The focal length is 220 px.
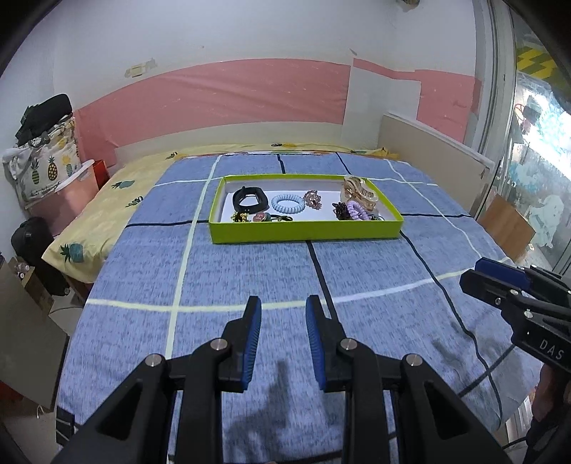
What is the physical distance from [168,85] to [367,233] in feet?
5.033

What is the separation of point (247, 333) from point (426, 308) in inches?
8.85

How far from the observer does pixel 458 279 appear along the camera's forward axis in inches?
9.60

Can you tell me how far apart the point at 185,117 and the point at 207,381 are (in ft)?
5.201

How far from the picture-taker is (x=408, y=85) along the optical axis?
3.140 ft

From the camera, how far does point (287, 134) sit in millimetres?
1373

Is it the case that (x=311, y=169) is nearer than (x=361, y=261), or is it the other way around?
(x=361, y=261)

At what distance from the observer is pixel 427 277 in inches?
9.76

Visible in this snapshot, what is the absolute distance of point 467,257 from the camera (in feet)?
0.926

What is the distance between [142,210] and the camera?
1.110 ft

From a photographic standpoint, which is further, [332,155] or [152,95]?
[152,95]

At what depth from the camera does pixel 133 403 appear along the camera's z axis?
0.045 meters

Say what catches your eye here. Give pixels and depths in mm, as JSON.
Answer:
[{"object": "blue checked bedspread", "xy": [249, 271], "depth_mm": 247}, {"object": "lime-green tray", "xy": [307, 232], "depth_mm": 281}]

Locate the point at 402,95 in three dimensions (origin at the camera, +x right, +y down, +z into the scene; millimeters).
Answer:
(804, -1001, 1044)

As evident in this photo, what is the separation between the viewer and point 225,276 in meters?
0.240

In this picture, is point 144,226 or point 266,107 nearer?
point 144,226

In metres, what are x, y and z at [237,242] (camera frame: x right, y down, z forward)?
(-0.058, -0.003, 0.284)

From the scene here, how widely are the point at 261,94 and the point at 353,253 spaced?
1346 millimetres
